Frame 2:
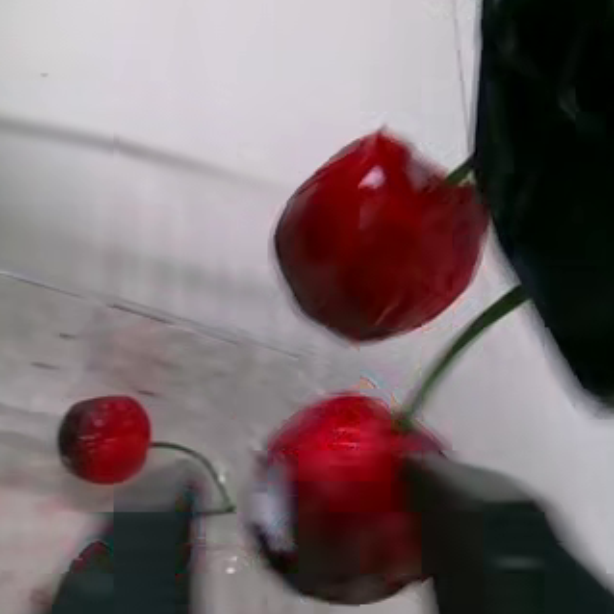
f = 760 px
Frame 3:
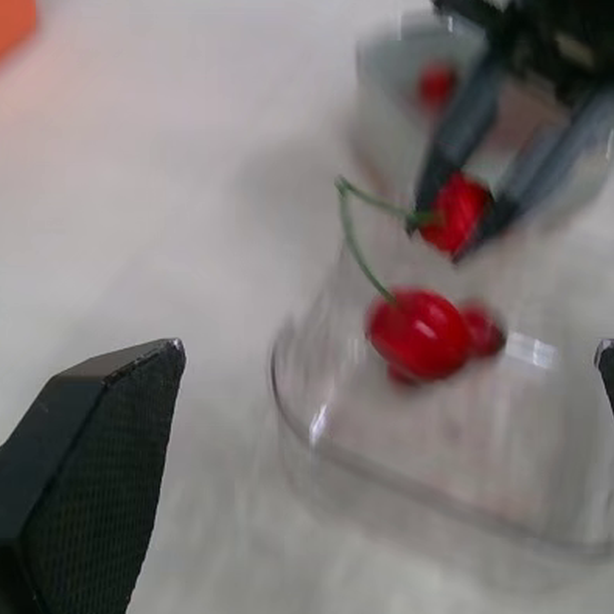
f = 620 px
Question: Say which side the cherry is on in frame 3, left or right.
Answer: right

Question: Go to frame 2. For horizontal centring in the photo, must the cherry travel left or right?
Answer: right

